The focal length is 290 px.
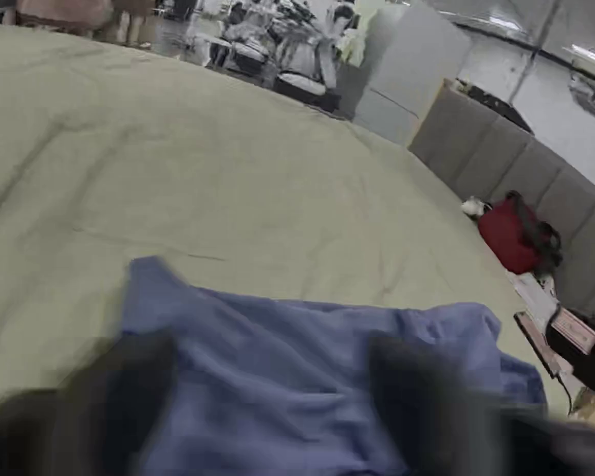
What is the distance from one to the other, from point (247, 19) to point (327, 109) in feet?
5.026

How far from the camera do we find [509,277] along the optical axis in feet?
1.952

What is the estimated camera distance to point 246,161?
39.3cm

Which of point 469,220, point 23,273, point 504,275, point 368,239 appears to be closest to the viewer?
point 23,273

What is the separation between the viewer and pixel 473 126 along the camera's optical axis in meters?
0.923

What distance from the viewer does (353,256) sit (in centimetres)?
34.2

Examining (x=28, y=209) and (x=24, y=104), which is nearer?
(x=28, y=209)

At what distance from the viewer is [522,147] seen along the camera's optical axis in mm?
756

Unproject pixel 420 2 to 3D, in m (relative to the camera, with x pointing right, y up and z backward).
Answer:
(1.351, 2.371, -2.204)

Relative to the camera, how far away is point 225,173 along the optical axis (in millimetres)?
346

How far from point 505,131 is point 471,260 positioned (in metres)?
0.603

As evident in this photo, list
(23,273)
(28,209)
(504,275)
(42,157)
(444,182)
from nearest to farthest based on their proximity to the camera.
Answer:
(23,273) → (28,209) → (42,157) → (504,275) → (444,182)

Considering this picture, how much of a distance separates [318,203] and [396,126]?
323.8 cm

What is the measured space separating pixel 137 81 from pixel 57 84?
166mm

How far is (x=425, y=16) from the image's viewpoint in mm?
2304

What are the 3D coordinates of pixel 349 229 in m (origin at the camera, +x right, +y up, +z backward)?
(0.070, 0.011, -0.387)

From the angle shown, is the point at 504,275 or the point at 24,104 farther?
the point at 504,275

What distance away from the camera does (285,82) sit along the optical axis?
258.0cm

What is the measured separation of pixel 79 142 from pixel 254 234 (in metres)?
0.223

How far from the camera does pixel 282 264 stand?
272 mm

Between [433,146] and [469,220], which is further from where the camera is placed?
[433,146]

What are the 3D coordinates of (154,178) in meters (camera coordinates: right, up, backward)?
(-0.146, 0.059, -0.271)

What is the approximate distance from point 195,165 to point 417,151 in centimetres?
109.3
